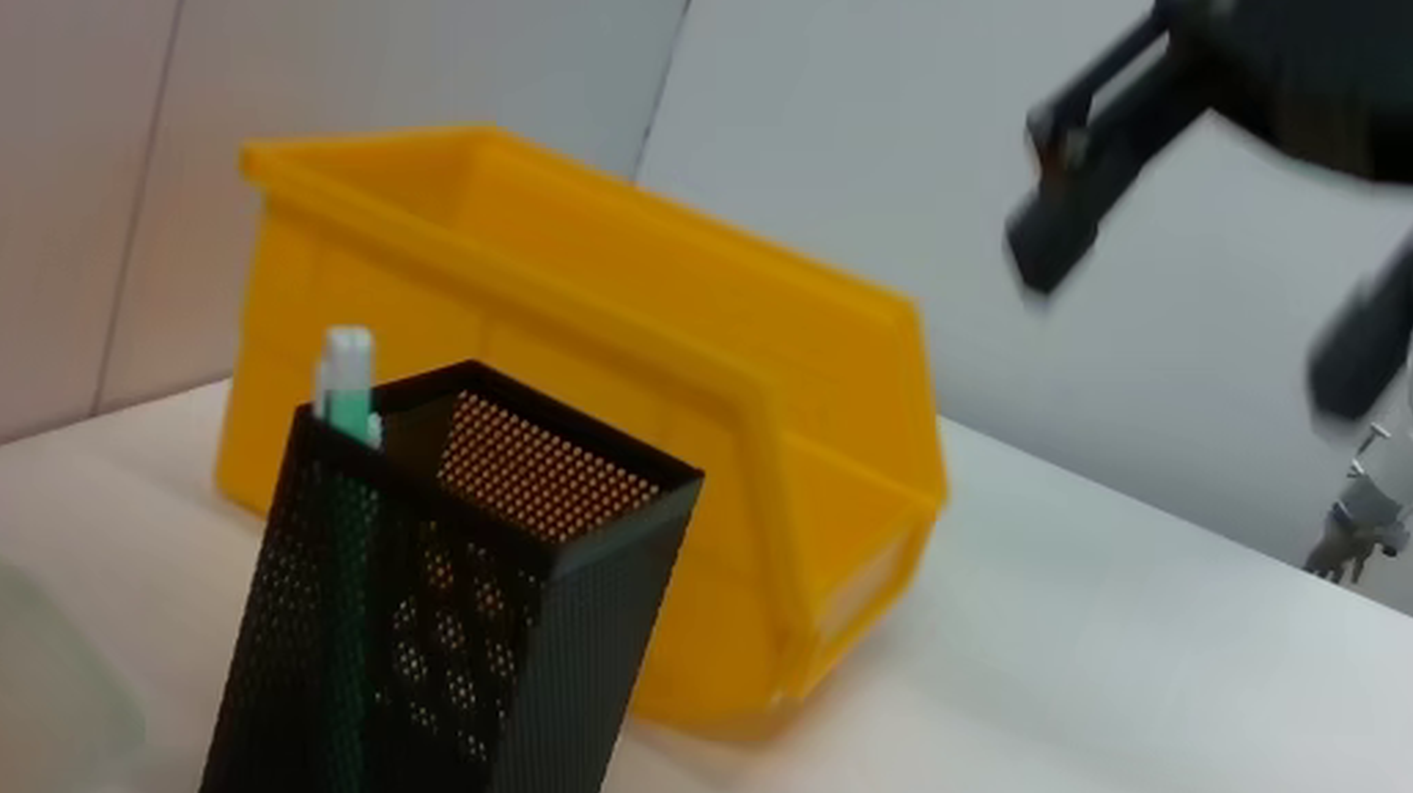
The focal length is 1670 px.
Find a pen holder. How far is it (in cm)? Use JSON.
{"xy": [462, 580], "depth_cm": 35.0}
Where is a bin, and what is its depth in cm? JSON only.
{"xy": [607, 256], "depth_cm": 60.2}
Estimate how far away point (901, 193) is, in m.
0.890
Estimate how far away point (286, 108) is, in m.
0.614
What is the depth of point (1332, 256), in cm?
81.7
